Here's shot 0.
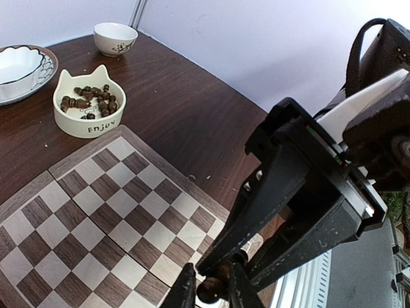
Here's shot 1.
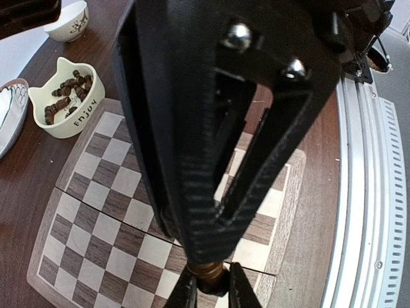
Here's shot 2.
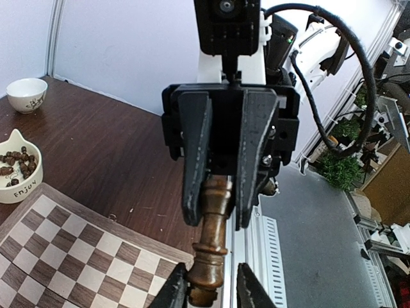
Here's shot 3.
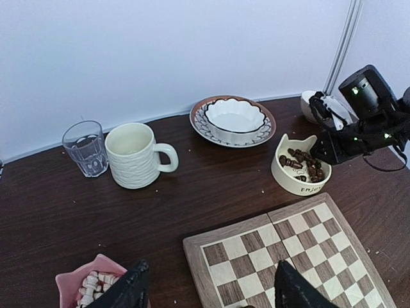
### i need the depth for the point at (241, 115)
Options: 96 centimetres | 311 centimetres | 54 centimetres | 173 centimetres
54 centimetres

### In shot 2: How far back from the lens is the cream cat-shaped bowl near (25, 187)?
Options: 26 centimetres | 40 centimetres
26 centimetres

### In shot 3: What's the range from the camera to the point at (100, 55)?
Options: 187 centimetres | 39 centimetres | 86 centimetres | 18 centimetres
39 centimetres

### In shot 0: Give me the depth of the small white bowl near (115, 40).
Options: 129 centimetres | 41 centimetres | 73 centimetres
41 centimetres

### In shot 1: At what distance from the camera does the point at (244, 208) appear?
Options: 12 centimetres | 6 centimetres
6 centimetres

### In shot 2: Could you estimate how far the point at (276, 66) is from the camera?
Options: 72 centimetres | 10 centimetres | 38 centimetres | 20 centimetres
20 centimetres

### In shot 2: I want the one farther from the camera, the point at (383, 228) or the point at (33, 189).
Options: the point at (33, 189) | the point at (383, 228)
the point at (383, 228)

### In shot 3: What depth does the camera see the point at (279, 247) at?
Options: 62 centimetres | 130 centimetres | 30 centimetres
30 centimetres

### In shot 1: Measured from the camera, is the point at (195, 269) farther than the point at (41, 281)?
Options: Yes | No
No

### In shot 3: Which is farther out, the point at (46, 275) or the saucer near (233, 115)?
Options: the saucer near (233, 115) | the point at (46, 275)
the saucer near (233, 115)

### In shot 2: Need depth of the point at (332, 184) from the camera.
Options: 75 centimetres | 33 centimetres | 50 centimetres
75 centimetres

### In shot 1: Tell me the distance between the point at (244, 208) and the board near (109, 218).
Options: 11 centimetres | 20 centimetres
20 centimetres

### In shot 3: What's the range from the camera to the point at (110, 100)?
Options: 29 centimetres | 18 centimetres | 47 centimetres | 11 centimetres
47 centimetres

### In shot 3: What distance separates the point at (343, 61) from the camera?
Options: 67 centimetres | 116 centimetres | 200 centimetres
67 centimetres

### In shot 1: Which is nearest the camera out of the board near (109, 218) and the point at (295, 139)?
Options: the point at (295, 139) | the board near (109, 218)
the point at (295, 139)

